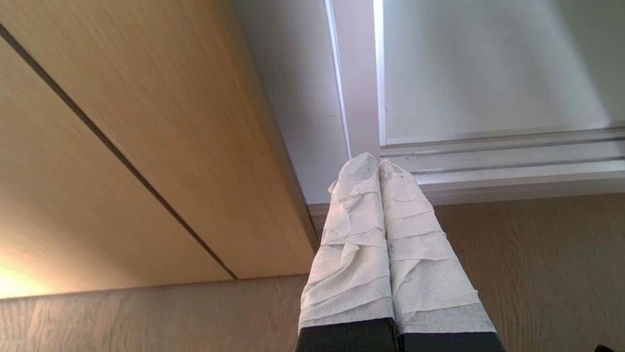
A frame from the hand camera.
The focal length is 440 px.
The Euclidean distance from the surface at (222, 262) to the surface at (472, 77) measures 60.5 centimeters.
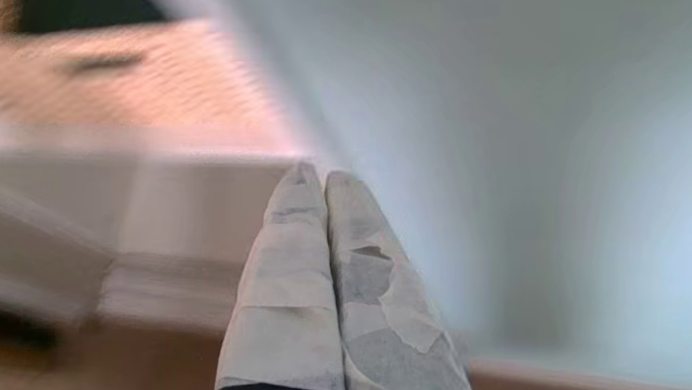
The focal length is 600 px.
The Euclidean distance from the surface at (233, 200) to the surface at (82, 321) measures 35.3 centimeters.
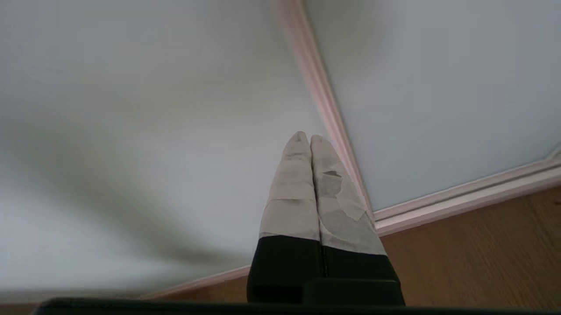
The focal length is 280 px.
The Euclidean distance from the surface at (524, 200) to the surface at (424, 295) measures 39.4 centimeters.
